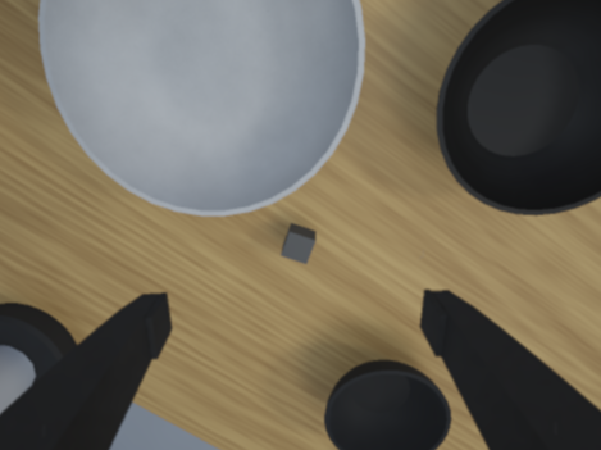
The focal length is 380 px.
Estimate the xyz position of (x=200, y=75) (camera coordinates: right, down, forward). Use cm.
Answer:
(-5.9, -8.8, 22.4)

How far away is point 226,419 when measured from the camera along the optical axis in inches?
12.49

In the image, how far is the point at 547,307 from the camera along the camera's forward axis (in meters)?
0.27

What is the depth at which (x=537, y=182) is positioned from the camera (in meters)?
0.23

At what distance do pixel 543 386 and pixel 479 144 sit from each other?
0.574 feet

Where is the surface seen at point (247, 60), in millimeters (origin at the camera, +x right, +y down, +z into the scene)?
(-31, -95, 221)

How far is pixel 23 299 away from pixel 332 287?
23.4 centimetres

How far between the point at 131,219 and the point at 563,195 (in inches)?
10.45

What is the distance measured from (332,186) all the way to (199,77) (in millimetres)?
104

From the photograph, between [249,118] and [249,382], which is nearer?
[249,118]

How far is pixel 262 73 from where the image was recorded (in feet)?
0.73

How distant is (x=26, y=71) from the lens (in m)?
0.23

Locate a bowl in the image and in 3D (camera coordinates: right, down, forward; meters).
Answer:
[203, 54], at (-0.057, -0.099, 0.221)

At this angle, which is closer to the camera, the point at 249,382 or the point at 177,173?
the point at 177,173

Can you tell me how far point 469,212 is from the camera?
252 mm

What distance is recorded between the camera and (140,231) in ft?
0.86

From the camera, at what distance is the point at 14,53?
0.744 feet

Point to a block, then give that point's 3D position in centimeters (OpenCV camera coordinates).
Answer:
(299, 244), at (-0.1, 1.2, 24.4)
